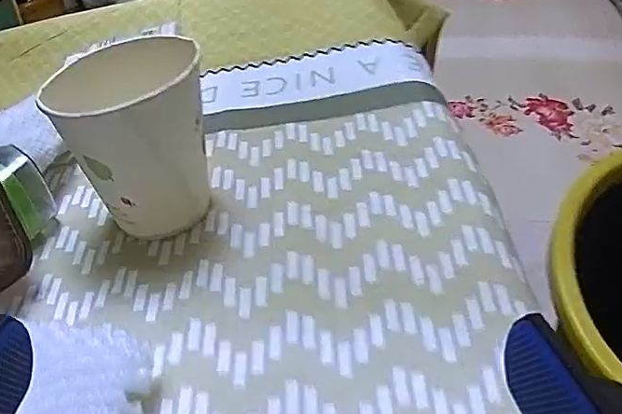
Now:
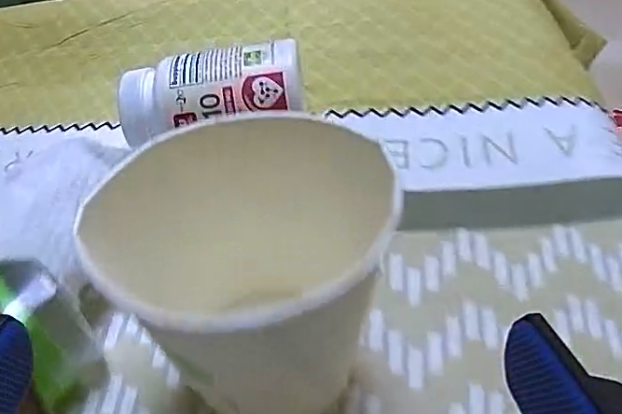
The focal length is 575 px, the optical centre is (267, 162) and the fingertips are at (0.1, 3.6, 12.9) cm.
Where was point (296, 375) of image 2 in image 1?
[167, 181]
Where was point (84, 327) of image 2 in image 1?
[46, 189]
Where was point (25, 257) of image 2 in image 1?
[8, 144]
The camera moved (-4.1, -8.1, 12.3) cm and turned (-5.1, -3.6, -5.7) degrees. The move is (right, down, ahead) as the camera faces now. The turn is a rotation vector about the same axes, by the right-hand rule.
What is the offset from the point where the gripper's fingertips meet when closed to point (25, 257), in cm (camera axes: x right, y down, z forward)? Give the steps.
Same point in image 1: (8, 144)
Lens distortion: noticeable, but triangulation still works here
Without the rotation = (8, 144) rotated by (5.1, 3.6, 5.7) degrees = (54, 70)
Parallax in y = 70 - 257 = -187 px
Pixels from centre = 70 - 162 = -92 px
Depth = (focal length * move down - pixels from centre * move ahead) / parallax = (575 * (-8.1) - (-92) * 12.3) / (-187) = (-4657.5 - (-1131.6)) / (-187) = -3525.9 / (-187) = 18.9 cm
Right of the camera: about -8.6 cm
Down from the camera: about 3.4 cm
From the fingertips = (right, down, depth) - fingertips = (-8.6, 3.4, 18.9) - (0.1, 3.6, 12.9) = (-8.7, -0.2, 6.0) cm
If I closed now, would that point be between the fingertips? no
